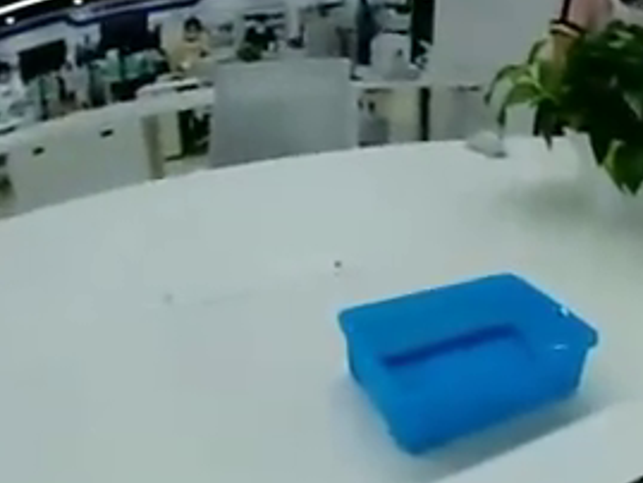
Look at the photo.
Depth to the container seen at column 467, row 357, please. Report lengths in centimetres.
40.5
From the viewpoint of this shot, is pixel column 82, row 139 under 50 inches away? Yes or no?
no
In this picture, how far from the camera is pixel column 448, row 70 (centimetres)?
303.8
